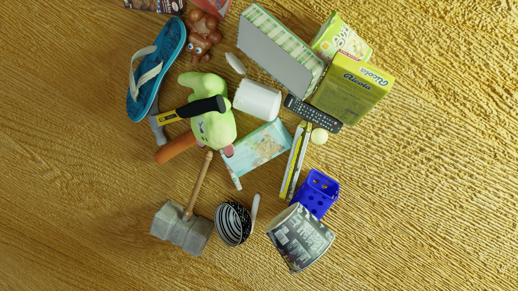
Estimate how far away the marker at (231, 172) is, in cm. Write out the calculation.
Opposite edges: (220, 149), (240, 190)
Real size across the line of sight ≈ 12.1 cm
Size in pixels = √((240 − 220)² + (190 − 149)²) = 46 px
Focal length ≈ 370 px
Distance = focal length × real size ÷ size in pixels = 370 × 12.1 ÷ 46 = 97.3 cm
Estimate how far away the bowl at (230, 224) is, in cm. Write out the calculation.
Opposite edges: (232, 201), (232, 246)
Real size across the line of sight ≈ 12.3 cm
Size in pixels = 246 − 201 = 45 px
Distance = focal length × real size ÷ size in pixels = 370 × 12.3 ÷ 45 = 101.1 cm
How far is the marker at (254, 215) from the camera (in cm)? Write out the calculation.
Opposite edges: (259, 193), (249, 233)
Real size across the line of sight ≈ 11.4 cm
Size in pixels = √((259 − 249)² + (233 − 193)²) = 41 px
Distance = focal length × real size ÷ size in pixels = 370 × 11.4 ÷ 41 = 102.9 cm
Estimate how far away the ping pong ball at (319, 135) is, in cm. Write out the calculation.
Opposite edges: (310, 136), (328, 136)
Real size across the line of sight ≈ 4.2 cm
Size in pixels = 328 − 310 = 18 px
Distance = focal length × real size ÷ size in pixels = 370 × 4.2 ÷ 18 = 86.3 cm
